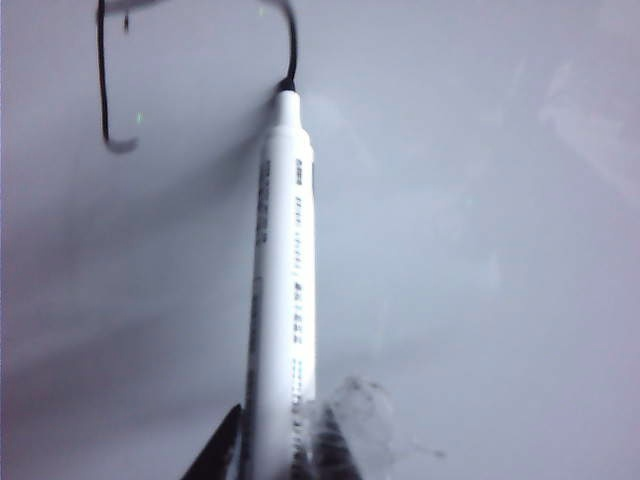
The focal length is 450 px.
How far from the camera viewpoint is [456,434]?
7.84 inches

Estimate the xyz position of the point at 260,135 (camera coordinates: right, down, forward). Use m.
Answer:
(-0.022, -0.036, 0.157)

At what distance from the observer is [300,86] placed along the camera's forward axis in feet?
0.491

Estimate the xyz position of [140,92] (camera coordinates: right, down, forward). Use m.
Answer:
(-0.062, -0.049, 0.152)

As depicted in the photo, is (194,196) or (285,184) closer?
(285,184)

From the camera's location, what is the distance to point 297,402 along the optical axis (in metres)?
0.089

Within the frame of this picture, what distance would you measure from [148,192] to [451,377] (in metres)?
0.138

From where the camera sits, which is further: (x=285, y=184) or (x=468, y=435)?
(x=468, y=435)

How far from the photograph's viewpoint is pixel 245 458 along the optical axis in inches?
3.25

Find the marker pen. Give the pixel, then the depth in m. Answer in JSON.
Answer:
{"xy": [280, 300], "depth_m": 0.099}

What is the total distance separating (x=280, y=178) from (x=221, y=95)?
5.4 cm

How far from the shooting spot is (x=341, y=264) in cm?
17.2

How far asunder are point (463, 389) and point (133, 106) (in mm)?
165

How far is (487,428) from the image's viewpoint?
19.5 cm

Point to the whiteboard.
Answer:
[479, 250]

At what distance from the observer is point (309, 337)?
9.9 centimetres

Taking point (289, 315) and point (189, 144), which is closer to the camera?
point (289, 315)

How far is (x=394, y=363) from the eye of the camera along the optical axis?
0.187m
